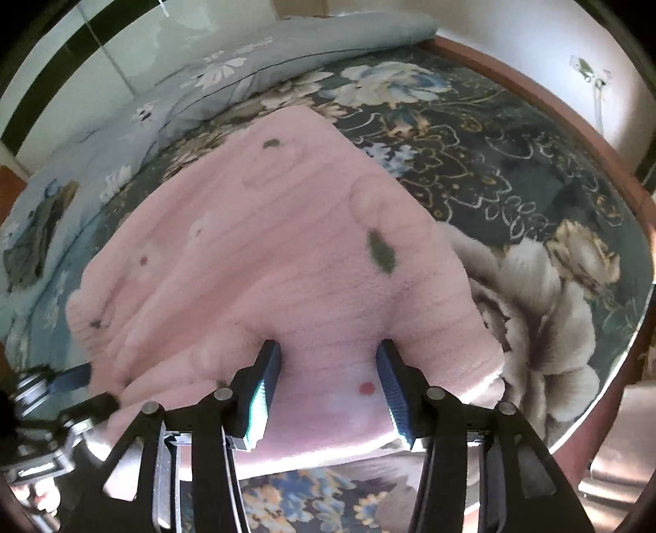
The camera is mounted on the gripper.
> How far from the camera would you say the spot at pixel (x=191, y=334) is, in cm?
Around 12.4 cm
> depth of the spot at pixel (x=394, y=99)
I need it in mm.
Around 271 mm
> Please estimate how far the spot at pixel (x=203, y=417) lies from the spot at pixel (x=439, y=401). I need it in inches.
Around 2.9 in
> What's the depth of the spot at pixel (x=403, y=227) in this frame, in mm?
Around 108 mm
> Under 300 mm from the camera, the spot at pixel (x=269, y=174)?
Yes
